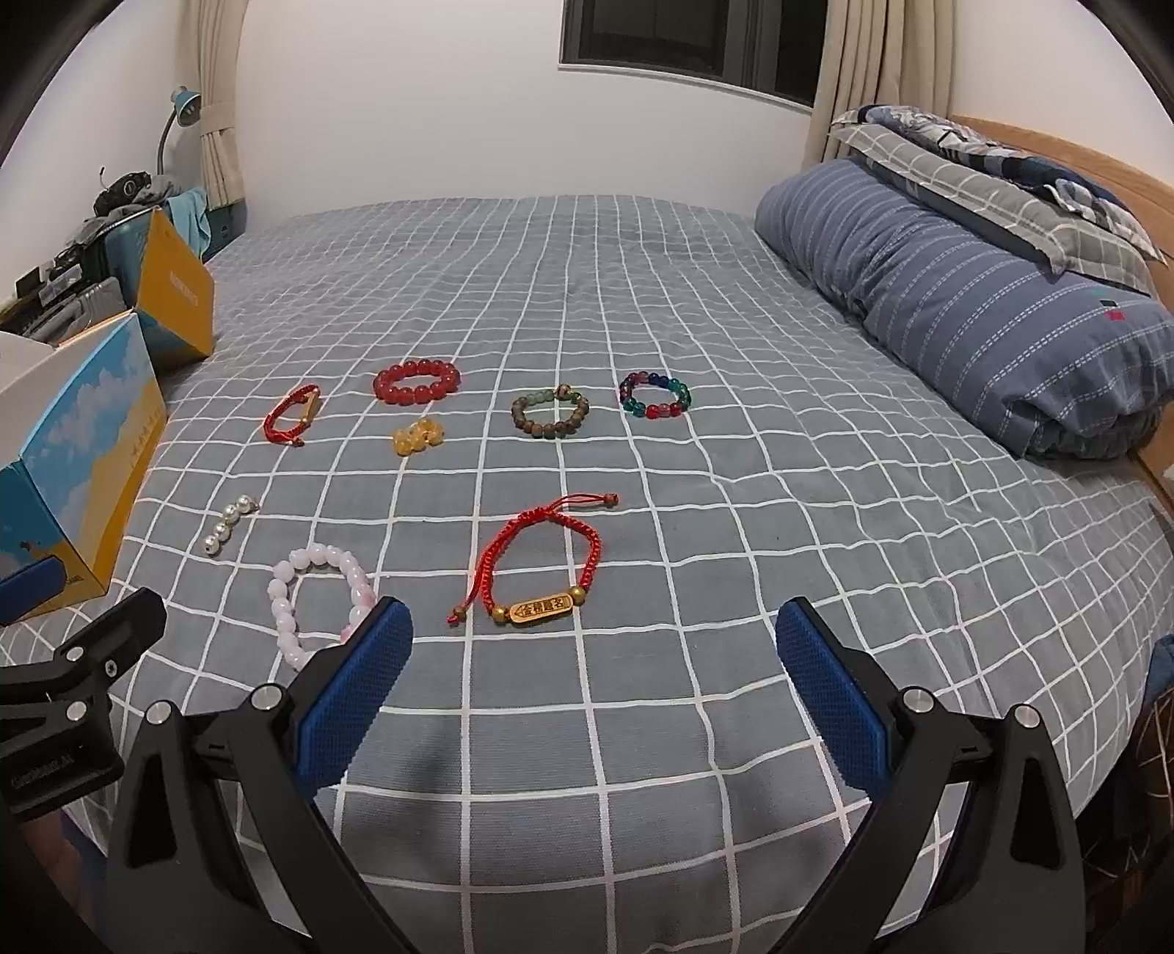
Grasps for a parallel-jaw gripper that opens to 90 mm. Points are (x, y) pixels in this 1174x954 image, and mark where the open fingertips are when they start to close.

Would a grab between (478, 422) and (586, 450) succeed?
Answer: No

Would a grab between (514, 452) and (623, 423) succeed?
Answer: No

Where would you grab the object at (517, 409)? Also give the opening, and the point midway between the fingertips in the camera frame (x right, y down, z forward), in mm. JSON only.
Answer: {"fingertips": [[502, 401], [602, 427]], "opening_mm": 81, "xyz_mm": [-35, -47, 325]}

